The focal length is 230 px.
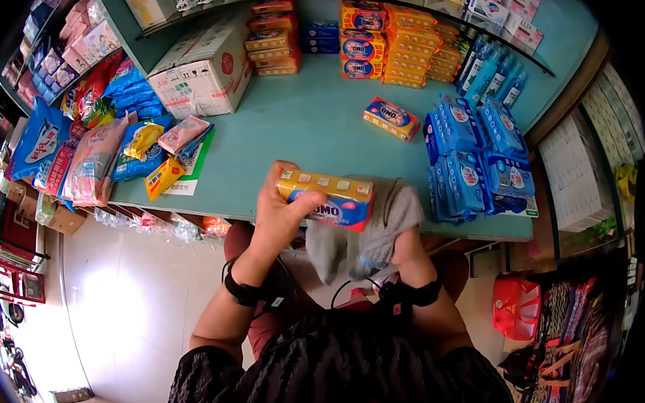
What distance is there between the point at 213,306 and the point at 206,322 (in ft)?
0.105

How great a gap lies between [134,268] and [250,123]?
1.575 metres

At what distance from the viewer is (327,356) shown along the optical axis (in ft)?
0.752

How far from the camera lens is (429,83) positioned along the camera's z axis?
0.573 m

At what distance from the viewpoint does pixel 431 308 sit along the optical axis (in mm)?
299

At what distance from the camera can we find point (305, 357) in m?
0.223

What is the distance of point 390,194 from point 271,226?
0.496ft

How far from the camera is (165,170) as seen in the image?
1.371 ft

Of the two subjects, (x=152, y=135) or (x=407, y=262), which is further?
(x=152, y=135)

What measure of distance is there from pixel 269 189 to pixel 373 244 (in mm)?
155

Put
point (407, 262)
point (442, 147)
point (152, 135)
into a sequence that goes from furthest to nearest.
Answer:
1. point (152, 135)
2. point (442, 147)
3. point (407, 262)

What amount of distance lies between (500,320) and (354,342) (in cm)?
105.7

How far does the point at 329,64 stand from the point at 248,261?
57.5 cm

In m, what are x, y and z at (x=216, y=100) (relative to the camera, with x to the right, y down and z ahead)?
(-0.246, -0.242, 0.456)

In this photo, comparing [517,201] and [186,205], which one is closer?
[517,201]

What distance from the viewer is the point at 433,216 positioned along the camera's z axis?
0.391m

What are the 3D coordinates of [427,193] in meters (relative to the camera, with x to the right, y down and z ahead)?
(0.208, -0.018, 0.414)

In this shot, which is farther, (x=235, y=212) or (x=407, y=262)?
(x=235, y=212)

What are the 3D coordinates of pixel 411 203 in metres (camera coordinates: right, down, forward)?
(0.100, 0.001, 0.240)

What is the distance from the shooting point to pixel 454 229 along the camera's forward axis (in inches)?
15.57

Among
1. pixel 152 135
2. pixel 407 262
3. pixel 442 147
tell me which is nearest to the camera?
pixel 407 262

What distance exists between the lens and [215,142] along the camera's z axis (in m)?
0.477

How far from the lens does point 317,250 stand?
1.334 ft
